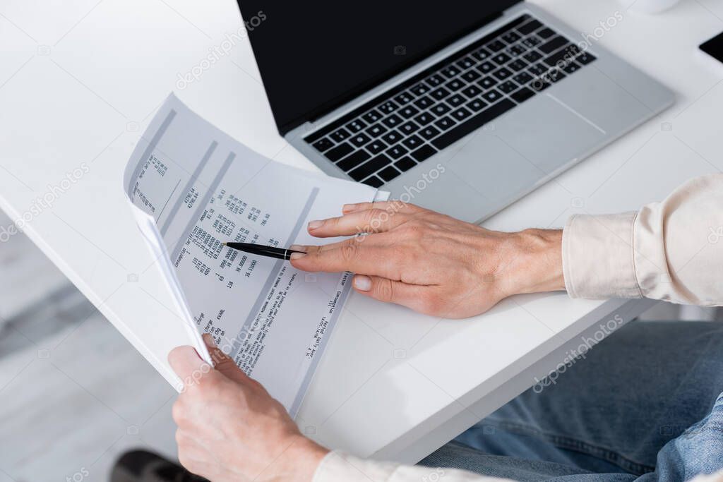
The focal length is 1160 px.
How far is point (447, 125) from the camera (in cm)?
110.4
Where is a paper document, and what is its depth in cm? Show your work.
Pixel: (226, 279)
Edges: (162, 106), (310, 377)
Apparent span = √((310 - 162)² + (377 - 106)²) = 309 px
Actual span ≈ 25.4 cm
Depth = focal length · actual span / apparent span = 1160 · 25.4 / 309 = 95.4 cm
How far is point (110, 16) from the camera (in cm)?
124.3
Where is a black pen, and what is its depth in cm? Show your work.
Pixel: (263, 250)
Edges: (223, 244), (305, 253)
Apparent span = √((305 - 223)² + (253 - 244)²) = 82 px
Actual span ≈ 6.9 cm
Depth = focal length · actual span / apparent span = 1160 · 6.9 / 82 = 97.6 cm
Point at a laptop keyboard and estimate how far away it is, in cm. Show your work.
Pixel: (447, 101)
Edges: (330, 159), (569, 40)
Apparent span = √((569 - 330)² + (159 - 40)²) = 267 px
Actual span ≈ 25.9 cm
Depth = focal length · actual span / apparent span = 1160 · 25.9 / 267 = 112.5 cm
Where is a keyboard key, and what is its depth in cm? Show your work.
Pixel: (473, 123)
Edges: (433, 145), (512, 101)
Apparent span = √((512 - 433)² + (145 - 101)²) = 90 px
Actual span ≈ 8.6 cm
Depth = focal length · actual span / apparent span = 1160 · 8.6 / 90 = 110.8 cm
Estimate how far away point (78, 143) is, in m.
1.117
